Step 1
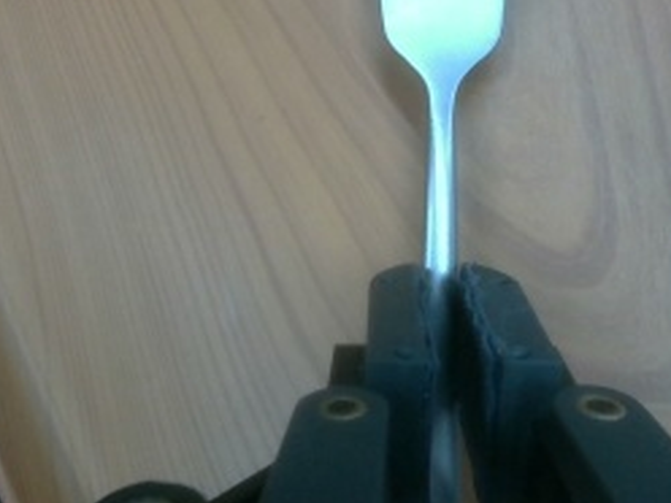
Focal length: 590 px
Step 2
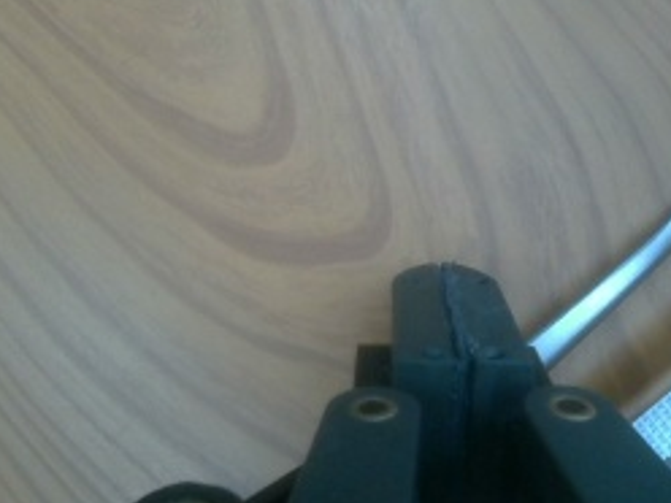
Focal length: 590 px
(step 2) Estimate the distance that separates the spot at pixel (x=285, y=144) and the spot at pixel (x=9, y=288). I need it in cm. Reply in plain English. They're about 6cm apart.
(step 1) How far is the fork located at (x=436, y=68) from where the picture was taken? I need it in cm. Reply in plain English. Looks like 9cm.
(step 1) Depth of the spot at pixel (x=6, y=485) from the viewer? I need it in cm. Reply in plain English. I'd estimate 13cm.
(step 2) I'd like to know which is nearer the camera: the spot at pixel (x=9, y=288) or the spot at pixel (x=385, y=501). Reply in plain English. Should be the spot at pixel (x=385, y=501).
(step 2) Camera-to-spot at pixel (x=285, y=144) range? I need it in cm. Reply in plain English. The depth is 12cm.
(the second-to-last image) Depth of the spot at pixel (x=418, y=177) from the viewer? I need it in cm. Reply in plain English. Depth: 12cm.
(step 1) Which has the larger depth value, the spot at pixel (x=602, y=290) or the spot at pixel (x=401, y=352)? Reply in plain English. The spot at pixel (x=602, y=290) is the more distant one.
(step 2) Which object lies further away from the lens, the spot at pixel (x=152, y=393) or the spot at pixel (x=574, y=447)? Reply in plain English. The more distant is the spot at pixel (x=152, y=393).
